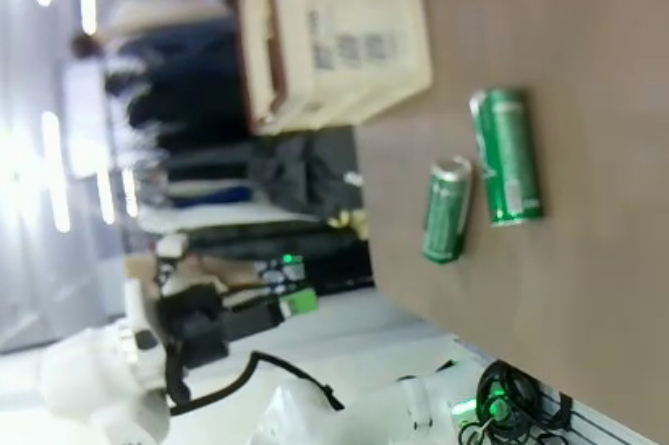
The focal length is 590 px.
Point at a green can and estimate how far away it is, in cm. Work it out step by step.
Position in the image: (504, 144)
Endpoints: (496, 90), (516, 223)
Size in pixels = √((516 - 496)² + (223 - 90)²) = 134 px
Real size ≈ 12.7 cm
Depth = focal length × real size / size in pixels = 590 × 12.7 / 134 = 55.9 cm
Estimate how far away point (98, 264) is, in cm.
269.5
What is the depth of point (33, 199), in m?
2.557
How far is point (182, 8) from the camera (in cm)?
161.1
